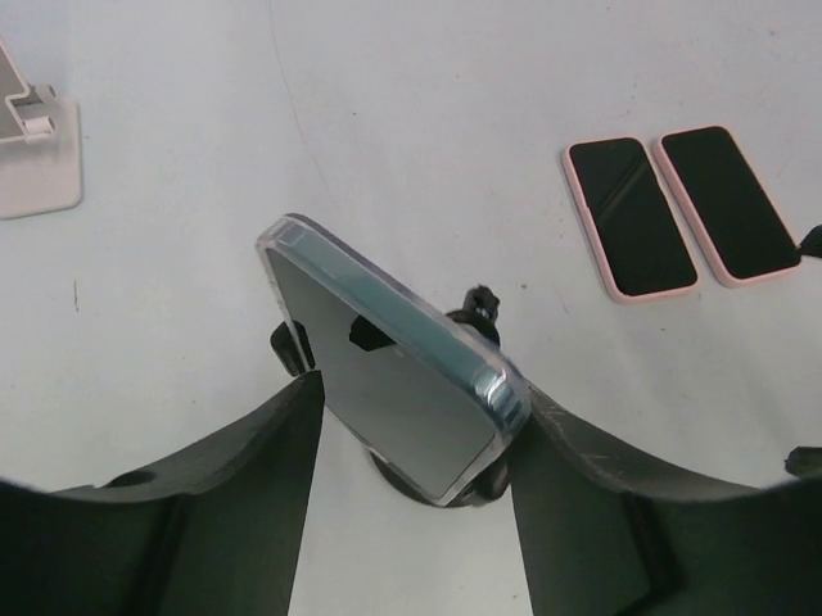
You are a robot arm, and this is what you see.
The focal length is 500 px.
- Does hugging the right side of the frame give more or less clearance from the phone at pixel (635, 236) than hugging the left side?
- less
- In a per-half count of items, which half's total, left or right, does the phone not add to?
- left
